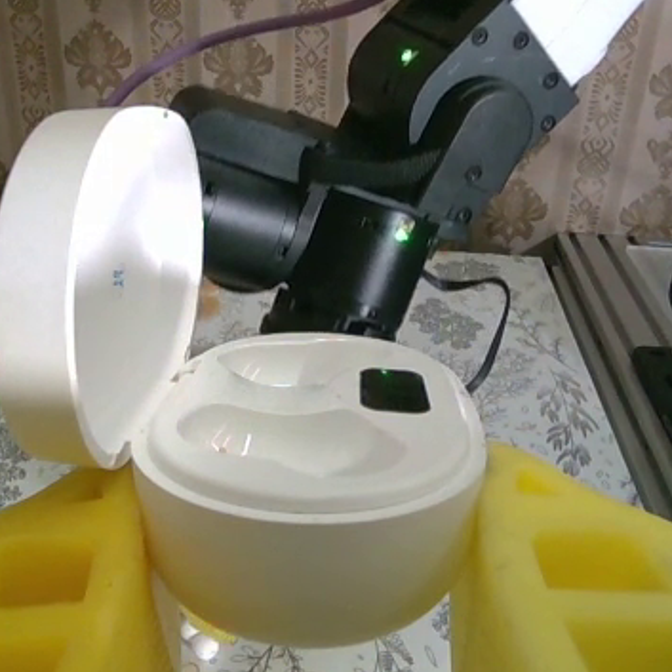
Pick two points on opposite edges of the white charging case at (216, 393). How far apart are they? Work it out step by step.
True span ≈ 5.8 cm
Edge pixels: (4, 194), (437, 600)
Apparent span = sqrt((437 - 4)^2 + (600 - 194)^2) = 594 px
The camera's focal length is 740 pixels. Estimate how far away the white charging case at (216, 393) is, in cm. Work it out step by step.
Depth = focal length * true span / apparent span = 740 * 5.8 / 594 = 7.2 cm
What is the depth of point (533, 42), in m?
0.274
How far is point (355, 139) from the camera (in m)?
0.306
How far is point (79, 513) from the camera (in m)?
0.073
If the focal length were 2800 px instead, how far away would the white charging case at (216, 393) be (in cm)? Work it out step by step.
Depth = focal length * true span / apparent span = 2800 * 5.8 / 594 = 27.3 cm
